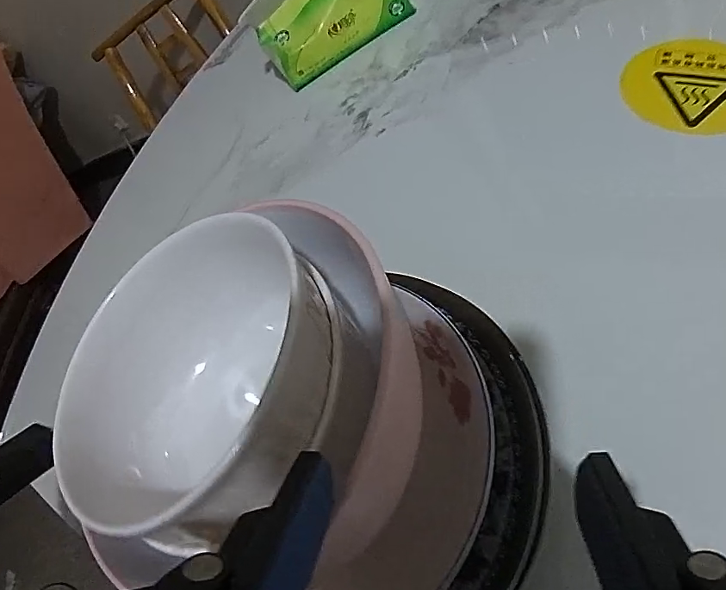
Input: How far does the point at 665,16 lie from the point of view of this shot? Answer in inches.
Output: 11.8
Input: Farther one, the black plate seen at 524,432 or the round yellow warning sticker seen at 698,88?
Output: round yellow warning sticker
Input: Is it more than 40 inches from the camera to the point at 51,174?
Output: yes
Input: Work out how far the round yellow warning sticker seen at 698,88 is from the black plate seen at 524,432. Answer in inches.
Output: 9.3
Input: What's the depth to the point at 82,194? Answer in inches.
Output: 98.4
Input: Estimate depth: the point at 195,455. Answer in inches.
Output: 7.1
